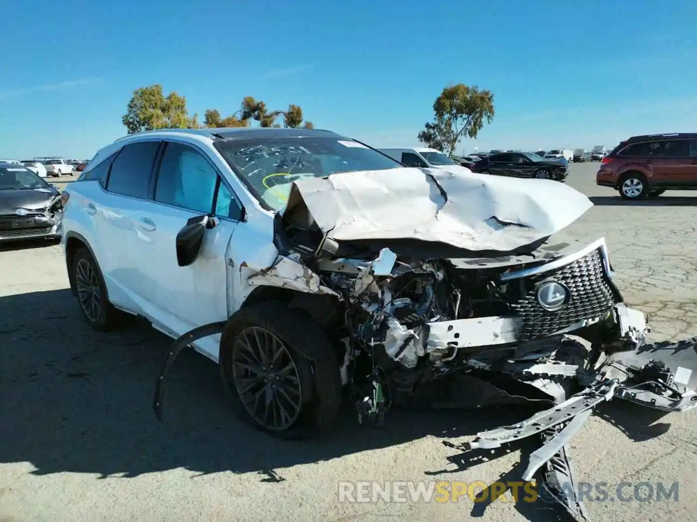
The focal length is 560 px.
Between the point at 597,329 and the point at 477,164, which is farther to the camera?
the point at 477,164

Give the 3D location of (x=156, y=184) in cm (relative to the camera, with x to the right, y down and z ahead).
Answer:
(-152, -61, 440)

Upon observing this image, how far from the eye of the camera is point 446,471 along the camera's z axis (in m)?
3.03

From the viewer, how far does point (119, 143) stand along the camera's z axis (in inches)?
206

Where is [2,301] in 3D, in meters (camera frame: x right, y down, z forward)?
(-4.12, 0.48, 6.63)

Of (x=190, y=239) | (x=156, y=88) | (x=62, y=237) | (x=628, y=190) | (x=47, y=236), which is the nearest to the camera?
(x=190, y=239)

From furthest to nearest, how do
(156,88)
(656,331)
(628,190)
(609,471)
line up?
(156,88) → (628,190) → (656,331) → (609,471)

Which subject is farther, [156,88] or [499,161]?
[156,88]

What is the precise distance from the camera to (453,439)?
3.32 meters

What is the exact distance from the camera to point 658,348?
3732 mm

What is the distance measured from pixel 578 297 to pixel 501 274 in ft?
1.68

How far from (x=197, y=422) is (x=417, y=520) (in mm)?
1661

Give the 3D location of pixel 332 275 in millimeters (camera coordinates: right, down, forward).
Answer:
(-83, 80, 2971)

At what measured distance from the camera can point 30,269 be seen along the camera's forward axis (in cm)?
856

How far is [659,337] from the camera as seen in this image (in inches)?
186

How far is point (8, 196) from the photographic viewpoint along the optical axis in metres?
10.7

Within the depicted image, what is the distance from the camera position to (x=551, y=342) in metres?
3.11

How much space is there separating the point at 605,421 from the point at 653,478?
0.58 meters

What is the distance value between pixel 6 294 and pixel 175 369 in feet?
12.5

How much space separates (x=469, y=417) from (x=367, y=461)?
0.80 meters

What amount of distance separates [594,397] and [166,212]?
3.11 meters

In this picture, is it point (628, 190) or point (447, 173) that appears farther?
point (628, 190)

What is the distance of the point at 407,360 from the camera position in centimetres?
283
